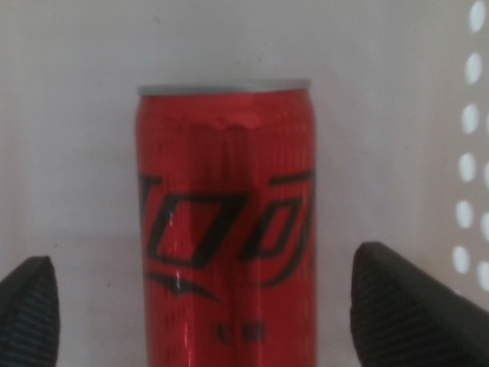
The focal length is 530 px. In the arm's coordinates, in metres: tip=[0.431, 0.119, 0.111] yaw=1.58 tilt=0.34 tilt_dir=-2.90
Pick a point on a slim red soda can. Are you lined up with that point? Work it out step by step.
Slim red soda can: at (226, 225)
Where the gripper would land: (219, 251)
Error right in the image: about 0.002 m
Error up in the image: about 0.008 m
Image right, in the arm's axes = (cos(yaw), sin(yaw)) = (cos(1.58), sin(1.58)) = (-0.009, 1.000)
Image up, in the arm's axes = (-sin(yaw), cos(yaw)) = (-1.000, -0.009)
Move = error right * image right + error up * image up = 0.002 * (-0.009, 1.000) + 0.008 * (-1.000, -0.009) = (-0.008, 0.002) m
New position = tip + move = (0.431, 0.119) + (-0.008, 0.002) = (0.423, 0.121) m
Distance to move = sqrt((-0.008)^2 + 0.002^2) = 0.008 m
Lined up (within 0.02 m)? 0.008 < 0.02, so yes
